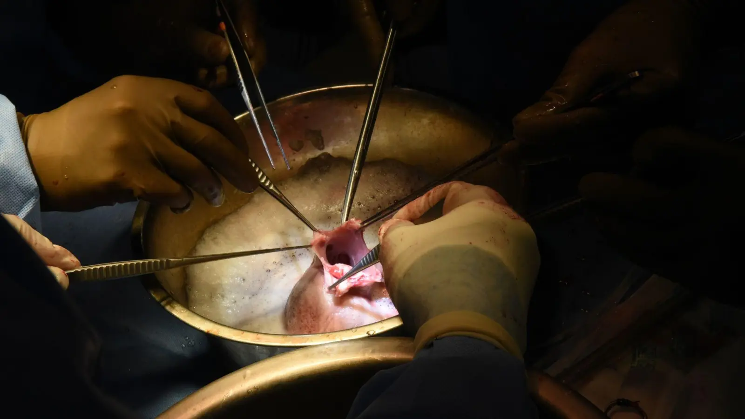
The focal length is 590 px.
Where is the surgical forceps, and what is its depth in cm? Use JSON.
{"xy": [156, 265], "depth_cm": 37.6}
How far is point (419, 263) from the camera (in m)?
0.33
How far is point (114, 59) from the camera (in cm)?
53.8
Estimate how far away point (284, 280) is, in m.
0.51
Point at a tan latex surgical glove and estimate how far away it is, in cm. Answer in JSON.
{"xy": [137, 147], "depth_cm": 38.8}
